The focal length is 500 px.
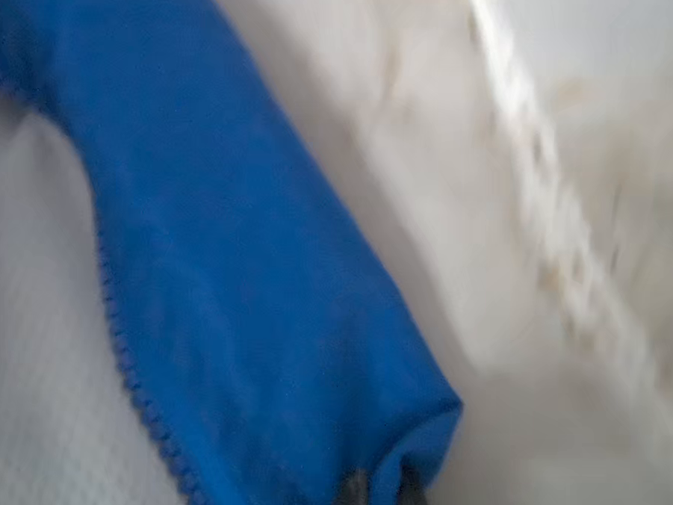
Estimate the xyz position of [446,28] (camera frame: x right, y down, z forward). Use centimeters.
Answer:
(2.5, -4.7, 10.7)

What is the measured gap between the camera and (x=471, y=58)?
0.346 feet

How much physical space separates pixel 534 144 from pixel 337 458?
2.77 inches

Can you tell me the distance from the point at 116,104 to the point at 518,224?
90mm

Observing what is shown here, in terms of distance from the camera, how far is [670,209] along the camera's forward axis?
0.304 ft

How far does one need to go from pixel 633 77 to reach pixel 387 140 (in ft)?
0.172

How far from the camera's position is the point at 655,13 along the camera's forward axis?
95 millimetres

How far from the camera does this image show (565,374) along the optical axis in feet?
0.319

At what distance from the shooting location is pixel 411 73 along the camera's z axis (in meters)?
0.109

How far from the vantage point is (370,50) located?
0.368 feet

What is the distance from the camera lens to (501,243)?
102 millimetres

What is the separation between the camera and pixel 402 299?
10.4cm

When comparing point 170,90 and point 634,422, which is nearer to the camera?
point 634,422

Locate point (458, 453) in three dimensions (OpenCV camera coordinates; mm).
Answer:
(25, 38, 103)

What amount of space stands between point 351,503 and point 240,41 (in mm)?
95
